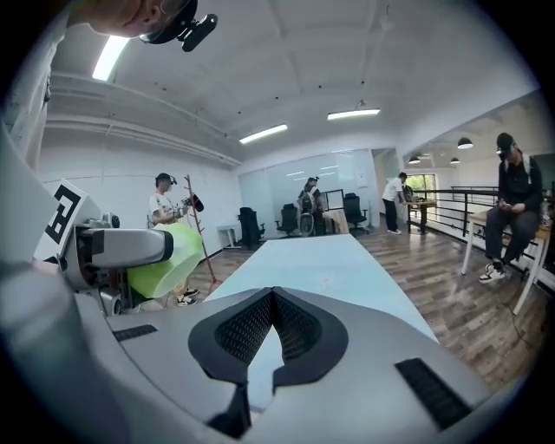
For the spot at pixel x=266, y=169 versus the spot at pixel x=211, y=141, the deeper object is the spot at pixel x=266, y=169.
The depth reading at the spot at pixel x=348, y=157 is 3.11 m.
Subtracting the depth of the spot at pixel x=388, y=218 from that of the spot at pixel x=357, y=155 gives 0.49 m.
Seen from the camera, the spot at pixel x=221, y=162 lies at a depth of 3.57 m.
